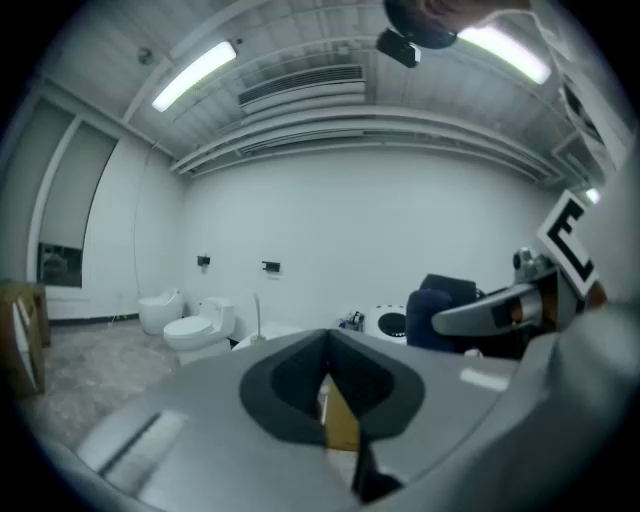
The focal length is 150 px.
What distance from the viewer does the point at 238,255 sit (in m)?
1.758

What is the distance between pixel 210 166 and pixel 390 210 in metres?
2.946

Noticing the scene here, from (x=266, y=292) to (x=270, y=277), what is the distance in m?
0.179

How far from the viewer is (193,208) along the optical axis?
2126 millimetres

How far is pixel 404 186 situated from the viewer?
1400 mm

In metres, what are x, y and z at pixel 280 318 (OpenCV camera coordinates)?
(-0.469, 0.686, 1.544)

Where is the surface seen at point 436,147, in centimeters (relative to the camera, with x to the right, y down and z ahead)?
(134.2, -129.2, 130.1)

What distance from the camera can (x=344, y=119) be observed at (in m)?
1.256

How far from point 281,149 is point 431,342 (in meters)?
2.303

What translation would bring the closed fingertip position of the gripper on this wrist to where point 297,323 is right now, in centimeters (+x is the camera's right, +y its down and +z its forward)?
(-28.1, 66.0, 138.7)

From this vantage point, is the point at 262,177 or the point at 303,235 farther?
the point at 262,177

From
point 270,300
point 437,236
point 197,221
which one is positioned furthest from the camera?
point 197,221

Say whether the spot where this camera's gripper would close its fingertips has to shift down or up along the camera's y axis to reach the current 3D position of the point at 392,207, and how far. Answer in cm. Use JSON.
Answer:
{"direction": "up", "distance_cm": 54.7}

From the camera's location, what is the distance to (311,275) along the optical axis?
1.518m

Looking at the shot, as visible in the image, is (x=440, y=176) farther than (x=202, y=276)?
No

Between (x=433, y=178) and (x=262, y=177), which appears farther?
(x=262, y=177)

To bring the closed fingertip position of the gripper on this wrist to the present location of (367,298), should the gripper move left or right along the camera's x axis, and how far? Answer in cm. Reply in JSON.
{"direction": "right", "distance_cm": 41.1}

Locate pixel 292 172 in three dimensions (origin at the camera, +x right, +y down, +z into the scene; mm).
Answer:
(-385, -1045, 1716)

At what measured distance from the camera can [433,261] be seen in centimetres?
126.4

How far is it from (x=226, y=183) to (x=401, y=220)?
98.08 inches

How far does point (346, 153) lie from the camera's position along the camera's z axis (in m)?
1.587

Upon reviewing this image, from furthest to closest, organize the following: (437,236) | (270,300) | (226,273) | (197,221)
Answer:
1. (197,221)
2. (226,273)
3. (270,300)
4. (437,236)

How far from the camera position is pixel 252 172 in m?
1.876

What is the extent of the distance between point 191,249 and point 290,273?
74.21 inches

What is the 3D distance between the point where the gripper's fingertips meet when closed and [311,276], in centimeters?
142.1

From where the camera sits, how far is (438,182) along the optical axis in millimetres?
1320

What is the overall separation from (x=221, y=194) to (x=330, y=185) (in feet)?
5.601
